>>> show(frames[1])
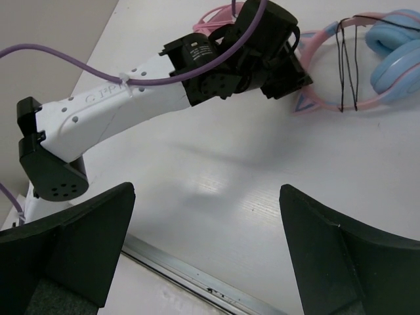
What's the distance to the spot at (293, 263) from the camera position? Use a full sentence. The camera is separated from the spot at (293, 263) by 12.3 centimeters.
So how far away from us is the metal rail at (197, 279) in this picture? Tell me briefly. The metal rail at (197, 279) sits 47.6 centimeters from the camera.
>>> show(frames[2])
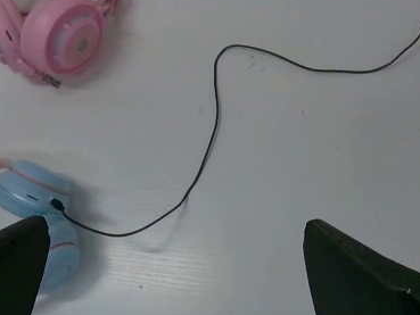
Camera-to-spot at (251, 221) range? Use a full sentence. From the viewpoint of this photo, the spot at (251, 221) is 47.3 centimeters away.
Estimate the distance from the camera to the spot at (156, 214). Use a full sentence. The z-distance from the camera to the spot at (156, 214) is 49.2 centimeters.
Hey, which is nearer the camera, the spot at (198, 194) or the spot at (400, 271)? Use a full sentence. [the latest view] Of the spot at (198, 194) and the spot at (400, 271), nearest the camera position is the spot at (400, 271).
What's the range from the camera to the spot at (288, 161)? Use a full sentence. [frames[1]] Relative to the camera, the spot at (288, 161) sits at a depth of 47.7 centimeters.
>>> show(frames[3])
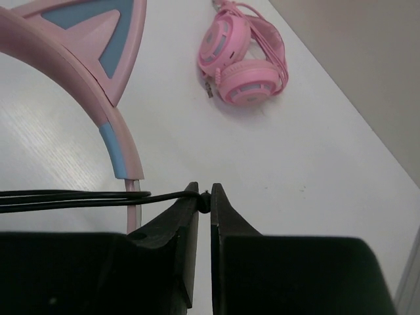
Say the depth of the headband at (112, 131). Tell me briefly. The headband at (112, 131) is at a depth of 10.1 centimeters.
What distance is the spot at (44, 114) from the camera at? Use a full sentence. From the viewpoint of this photo, the spot at (44, 114) is 34.8 centimeters away.
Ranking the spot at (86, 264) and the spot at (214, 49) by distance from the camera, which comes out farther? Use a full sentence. Checking the spot at (86, 264) against the spot at (214, 49), the farther from the camera turns out to be the spot at (214, 49).
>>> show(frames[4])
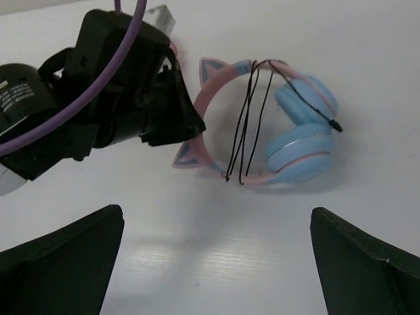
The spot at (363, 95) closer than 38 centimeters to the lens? no
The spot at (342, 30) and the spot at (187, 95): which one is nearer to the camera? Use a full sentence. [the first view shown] Between the spot at (342, 30) and the spot at (187, 95), the one closer to the camera is the spot at (187, 95).
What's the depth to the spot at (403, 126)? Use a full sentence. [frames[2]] The distance from the camera to the spot at (403, 126) is 48.0 centimeters.
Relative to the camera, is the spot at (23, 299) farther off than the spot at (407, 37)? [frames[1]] no
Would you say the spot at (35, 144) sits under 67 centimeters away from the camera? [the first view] yes
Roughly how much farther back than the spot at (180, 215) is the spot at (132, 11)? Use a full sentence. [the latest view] The depth gap between the spot at (180, 215) and the farther spot at (132, 11) is 18.8 centimeters.
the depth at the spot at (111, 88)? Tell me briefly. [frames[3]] The depth of the spot at (111, 88) is 10.0 centimeters.
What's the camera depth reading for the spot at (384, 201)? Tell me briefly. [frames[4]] The spot at (384, 201) is at a depth of 42.3 centimeters.
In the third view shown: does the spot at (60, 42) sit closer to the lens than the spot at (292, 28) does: yes
